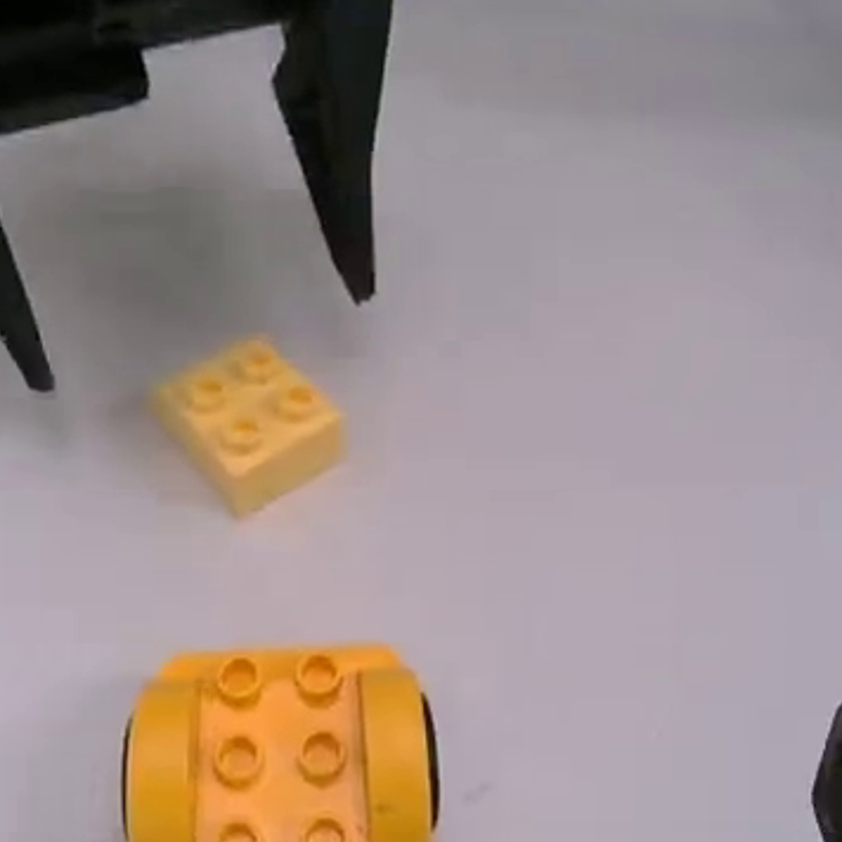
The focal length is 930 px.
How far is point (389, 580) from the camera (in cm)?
22.9
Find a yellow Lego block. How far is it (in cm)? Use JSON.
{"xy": [256, 426], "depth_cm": 23.2}
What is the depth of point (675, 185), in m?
0.333
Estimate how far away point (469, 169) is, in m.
0.335
